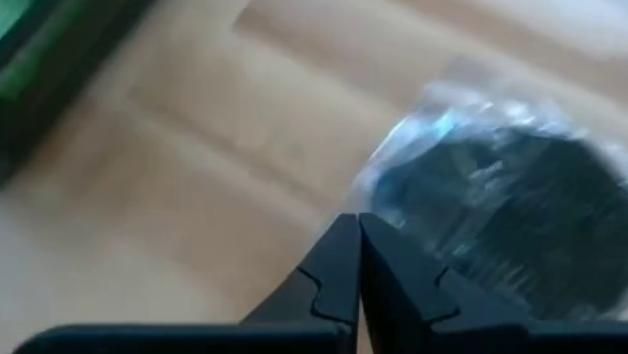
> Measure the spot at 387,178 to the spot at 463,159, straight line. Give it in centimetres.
about 2.7 cm
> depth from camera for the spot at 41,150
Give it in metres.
about 0.172 m
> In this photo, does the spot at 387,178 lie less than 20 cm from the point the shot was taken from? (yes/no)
yes
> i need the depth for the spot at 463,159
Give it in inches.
about 5.8 in
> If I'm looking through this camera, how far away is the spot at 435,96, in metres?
about 0.170 m
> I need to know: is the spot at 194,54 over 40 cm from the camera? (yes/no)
no
